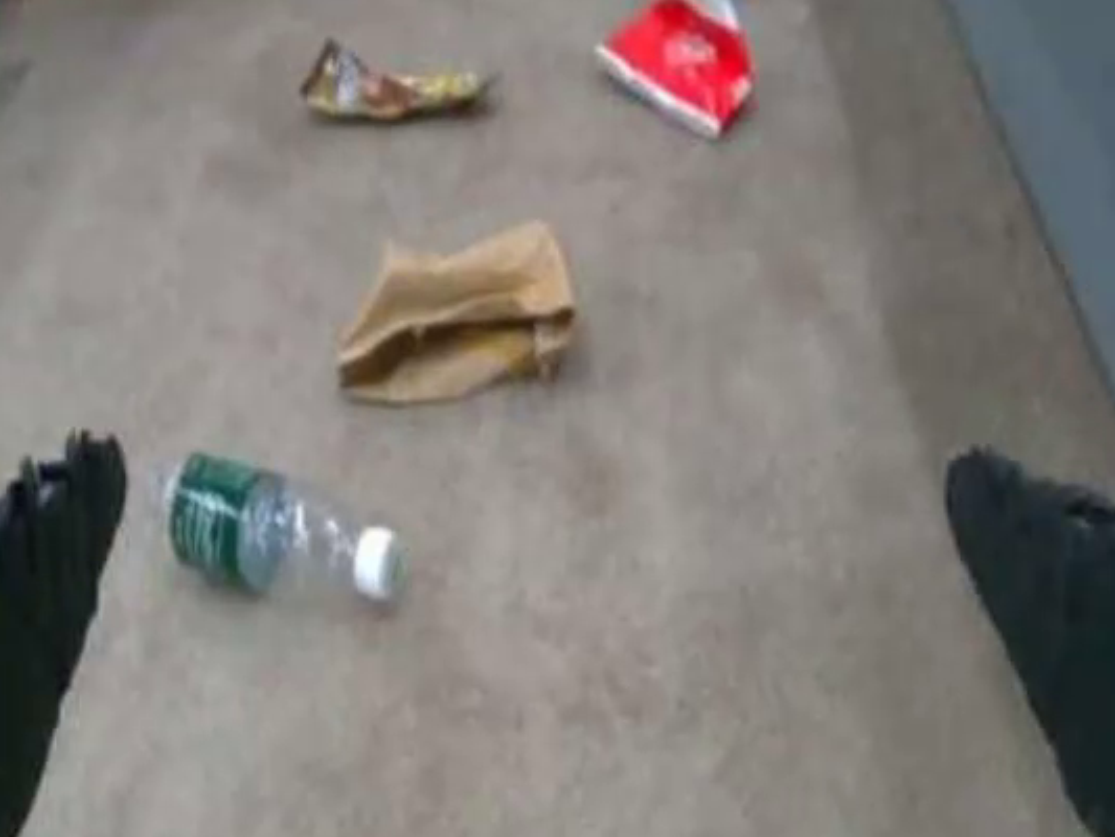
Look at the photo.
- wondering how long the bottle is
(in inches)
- about 6.4 inches
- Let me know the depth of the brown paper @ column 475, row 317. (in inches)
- about 29.0 inches
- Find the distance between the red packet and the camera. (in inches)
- about 37.8 inches
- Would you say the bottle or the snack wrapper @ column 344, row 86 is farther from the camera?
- the snack wrapper
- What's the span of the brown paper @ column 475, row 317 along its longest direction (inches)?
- about 6.8 inches
